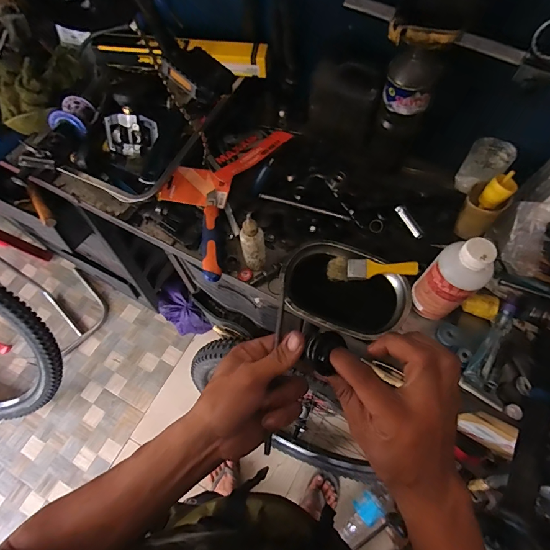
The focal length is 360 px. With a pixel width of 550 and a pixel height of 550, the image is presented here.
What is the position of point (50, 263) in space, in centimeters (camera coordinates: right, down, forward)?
(-105.8, -5.3, 171.5)

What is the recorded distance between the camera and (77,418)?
4.584ft

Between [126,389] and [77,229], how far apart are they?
74.4 cm

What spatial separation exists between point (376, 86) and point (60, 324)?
155.5 centimetres

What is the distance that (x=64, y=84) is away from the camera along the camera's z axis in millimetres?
775

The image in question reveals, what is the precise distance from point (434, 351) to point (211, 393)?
0.186 metres

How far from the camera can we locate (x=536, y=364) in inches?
22.77

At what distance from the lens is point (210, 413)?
31.2 cm

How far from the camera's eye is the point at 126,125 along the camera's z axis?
682mm

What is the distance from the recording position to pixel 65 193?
78.2 cm

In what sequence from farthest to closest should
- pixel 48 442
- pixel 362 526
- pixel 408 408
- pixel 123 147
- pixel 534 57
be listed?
pixel 48 442, pixel 362 526, pixel 123 147, pixel 534 57, pixel 408 408

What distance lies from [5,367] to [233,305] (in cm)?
114.9

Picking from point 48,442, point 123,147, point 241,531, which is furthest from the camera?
point 48,442

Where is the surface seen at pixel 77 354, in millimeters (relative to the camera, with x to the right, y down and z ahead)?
(-816, 327, 1494)

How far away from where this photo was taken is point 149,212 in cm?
73.3

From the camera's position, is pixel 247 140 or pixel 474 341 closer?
pixel 474 341

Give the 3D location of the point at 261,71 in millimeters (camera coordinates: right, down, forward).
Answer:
(-26, -398, 721)

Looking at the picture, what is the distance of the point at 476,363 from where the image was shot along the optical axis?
0.554 m

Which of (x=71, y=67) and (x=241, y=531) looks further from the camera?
(x=71, y=67)

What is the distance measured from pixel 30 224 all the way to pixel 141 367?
27.32 inches

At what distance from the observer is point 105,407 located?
1417 millimetres

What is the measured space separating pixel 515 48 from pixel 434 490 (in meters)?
0.573

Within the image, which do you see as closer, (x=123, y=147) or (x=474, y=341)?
(x=474, y=341)
